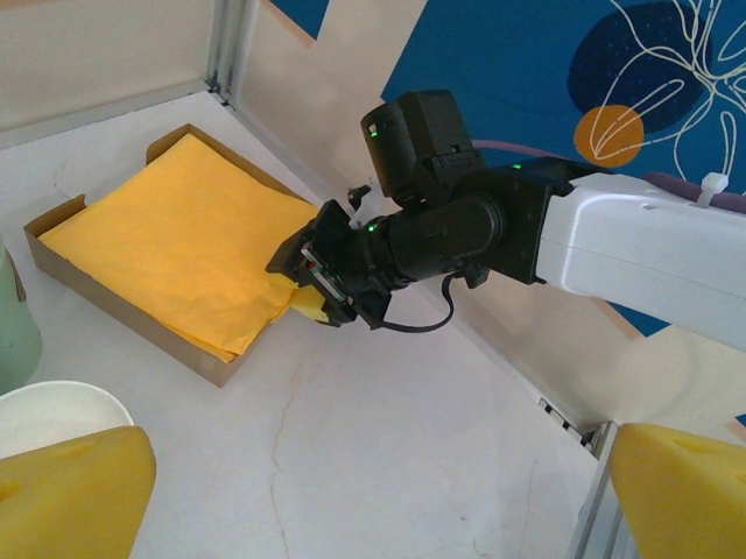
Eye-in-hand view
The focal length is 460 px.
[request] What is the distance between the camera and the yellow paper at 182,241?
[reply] Estimated at 44.5 centimetres.
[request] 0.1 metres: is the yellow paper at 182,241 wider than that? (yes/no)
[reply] yes
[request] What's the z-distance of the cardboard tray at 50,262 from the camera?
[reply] Estimated at 39.2 centimetres.
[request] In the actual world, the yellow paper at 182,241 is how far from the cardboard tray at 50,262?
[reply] Best guess: 10.9 centimetres.
